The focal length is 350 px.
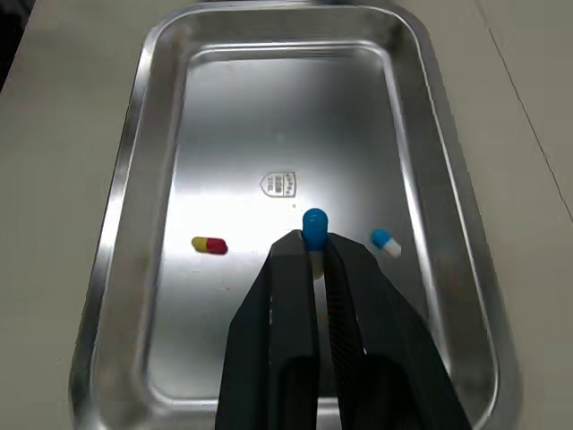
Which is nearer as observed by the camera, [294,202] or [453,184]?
[453,184]

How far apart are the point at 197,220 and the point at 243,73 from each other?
5.15 inches

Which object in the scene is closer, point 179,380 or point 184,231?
point 179,380

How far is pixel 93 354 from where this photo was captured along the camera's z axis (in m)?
0.171

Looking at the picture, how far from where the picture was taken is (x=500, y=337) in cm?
16.4

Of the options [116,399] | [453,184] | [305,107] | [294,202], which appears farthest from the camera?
[305,107]

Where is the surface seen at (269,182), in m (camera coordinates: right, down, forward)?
(-0.013, -0.023, 0.236)

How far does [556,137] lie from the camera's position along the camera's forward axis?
0.800 feet

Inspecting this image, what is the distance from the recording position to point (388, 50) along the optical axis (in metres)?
0.274

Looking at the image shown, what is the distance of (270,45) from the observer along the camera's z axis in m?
0.288

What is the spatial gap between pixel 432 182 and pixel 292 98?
123 millimetres

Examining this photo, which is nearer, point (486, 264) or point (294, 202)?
point (486, 264)

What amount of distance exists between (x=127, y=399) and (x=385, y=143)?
0.720ft

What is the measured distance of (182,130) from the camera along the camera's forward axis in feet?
0.842

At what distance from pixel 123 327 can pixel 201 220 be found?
0.076m

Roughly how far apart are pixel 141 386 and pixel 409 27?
0.290m

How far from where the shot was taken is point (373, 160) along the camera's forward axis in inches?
9.57

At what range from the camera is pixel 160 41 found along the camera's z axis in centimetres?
26.9

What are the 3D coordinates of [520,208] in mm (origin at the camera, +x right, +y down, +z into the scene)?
(149, -5, 222)

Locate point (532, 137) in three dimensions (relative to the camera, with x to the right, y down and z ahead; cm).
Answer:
(17.2, -5.6, 24.4)

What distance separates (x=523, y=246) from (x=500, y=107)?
0.109 m

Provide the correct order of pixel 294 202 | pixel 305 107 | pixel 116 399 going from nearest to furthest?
pixel 116 399, pixel 294 202, pixel 305 107

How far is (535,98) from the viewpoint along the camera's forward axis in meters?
0.258
